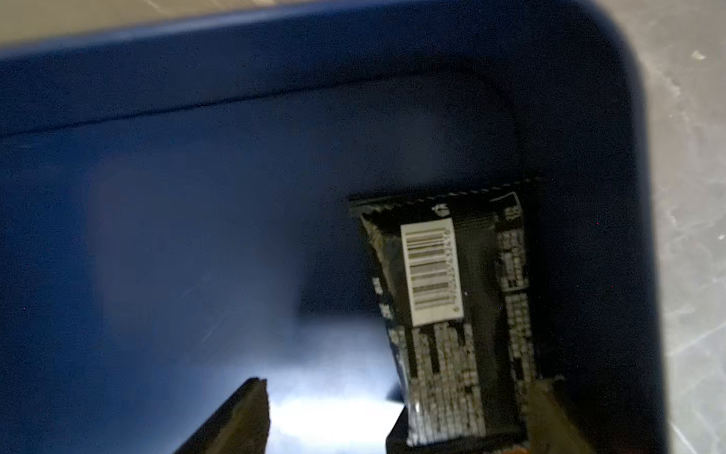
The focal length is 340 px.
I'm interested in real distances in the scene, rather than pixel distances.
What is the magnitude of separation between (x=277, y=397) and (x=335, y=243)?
5.3 centimetres

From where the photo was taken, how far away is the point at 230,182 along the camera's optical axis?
0.368 ft

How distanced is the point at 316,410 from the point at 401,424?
0.100 ft

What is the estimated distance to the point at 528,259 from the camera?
0.100 m

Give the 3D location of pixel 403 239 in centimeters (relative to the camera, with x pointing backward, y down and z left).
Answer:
(-10.1, 0.3, -1.2)

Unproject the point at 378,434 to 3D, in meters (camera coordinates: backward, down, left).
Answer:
(-0.124, 0.066, -0.006)

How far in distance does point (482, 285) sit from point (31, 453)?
15.8 cm

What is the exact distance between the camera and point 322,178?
111 mm

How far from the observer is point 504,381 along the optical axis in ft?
0.342

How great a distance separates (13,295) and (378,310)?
0.385ft

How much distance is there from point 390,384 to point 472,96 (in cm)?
9.3

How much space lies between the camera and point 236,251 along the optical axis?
116 millimetres

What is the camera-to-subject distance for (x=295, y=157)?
0.361ft

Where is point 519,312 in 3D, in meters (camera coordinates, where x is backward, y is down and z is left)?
(-0.101, 0.023, -0.047)

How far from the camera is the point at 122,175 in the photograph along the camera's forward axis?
11.3cm

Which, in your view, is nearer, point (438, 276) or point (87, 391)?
point (438, 276)

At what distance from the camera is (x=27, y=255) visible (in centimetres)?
11.9

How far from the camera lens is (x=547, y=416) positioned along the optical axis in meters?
0.077

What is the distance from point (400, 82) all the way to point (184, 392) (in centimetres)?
11.9
